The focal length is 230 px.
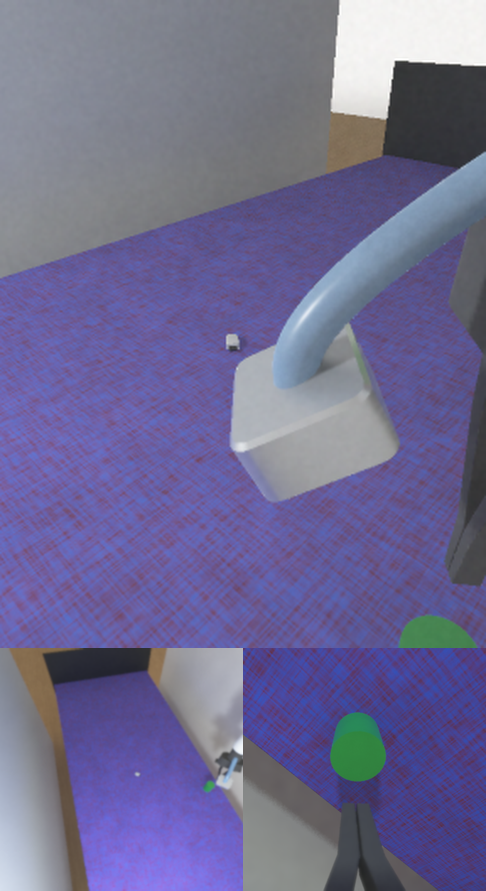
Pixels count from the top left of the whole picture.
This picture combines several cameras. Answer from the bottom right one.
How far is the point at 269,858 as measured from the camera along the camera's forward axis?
0.292 meters

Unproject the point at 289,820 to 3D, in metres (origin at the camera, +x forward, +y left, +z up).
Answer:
(0.369, 0.127, -0.086)

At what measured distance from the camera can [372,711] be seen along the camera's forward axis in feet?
0.591

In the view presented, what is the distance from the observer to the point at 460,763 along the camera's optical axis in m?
0.206

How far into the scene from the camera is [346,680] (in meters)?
0.168

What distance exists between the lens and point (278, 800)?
37.8cm

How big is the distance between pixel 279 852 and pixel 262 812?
0.067 m

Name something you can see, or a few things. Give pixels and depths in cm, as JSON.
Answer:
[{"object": "cylinder", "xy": [357, 748], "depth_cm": 14.5}]

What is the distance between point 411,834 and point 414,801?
0.137 ft

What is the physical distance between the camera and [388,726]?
0.612 feet

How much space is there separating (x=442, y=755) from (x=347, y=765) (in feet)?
0.300

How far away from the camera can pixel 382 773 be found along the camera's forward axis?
0.678 ft

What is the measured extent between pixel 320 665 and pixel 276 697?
0.042 metres

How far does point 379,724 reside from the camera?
0.608ft

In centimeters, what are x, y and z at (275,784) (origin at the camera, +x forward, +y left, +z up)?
(40.0, 16.3, -2.8)
